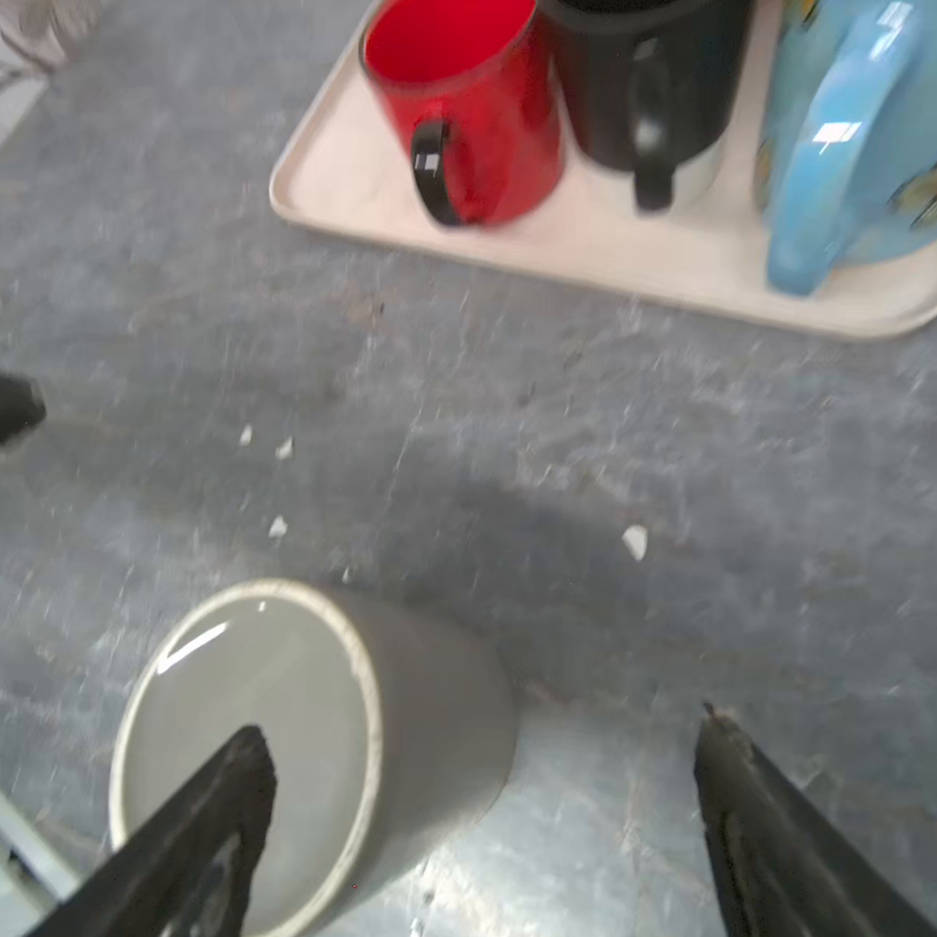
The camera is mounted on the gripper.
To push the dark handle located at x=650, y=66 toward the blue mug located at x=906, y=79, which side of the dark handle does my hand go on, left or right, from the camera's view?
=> left
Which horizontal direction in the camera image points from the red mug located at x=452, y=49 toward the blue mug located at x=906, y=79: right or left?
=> right
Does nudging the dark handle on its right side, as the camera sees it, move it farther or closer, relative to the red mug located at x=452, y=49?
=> closer
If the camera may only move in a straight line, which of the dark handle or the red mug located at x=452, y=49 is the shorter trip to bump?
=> the dark handle
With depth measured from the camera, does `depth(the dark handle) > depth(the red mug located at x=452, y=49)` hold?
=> no
